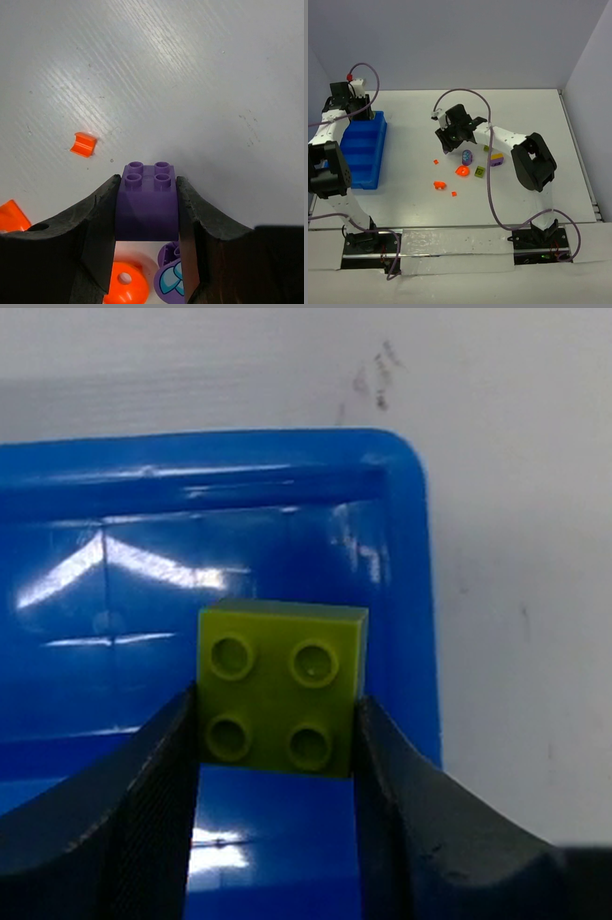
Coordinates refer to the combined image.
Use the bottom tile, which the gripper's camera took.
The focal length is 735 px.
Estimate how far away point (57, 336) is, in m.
0.260
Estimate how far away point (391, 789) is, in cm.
9.4
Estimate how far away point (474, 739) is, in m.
0.280
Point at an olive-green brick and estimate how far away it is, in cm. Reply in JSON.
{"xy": [285, 686], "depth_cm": 13.4}
